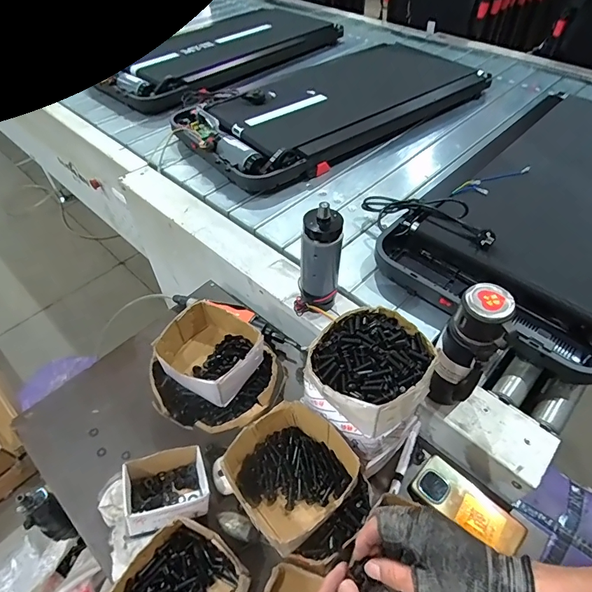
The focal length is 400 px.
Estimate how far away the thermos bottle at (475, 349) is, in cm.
60.7
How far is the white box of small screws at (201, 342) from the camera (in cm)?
70.9
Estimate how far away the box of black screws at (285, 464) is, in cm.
56.2
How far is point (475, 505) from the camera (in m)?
0.624
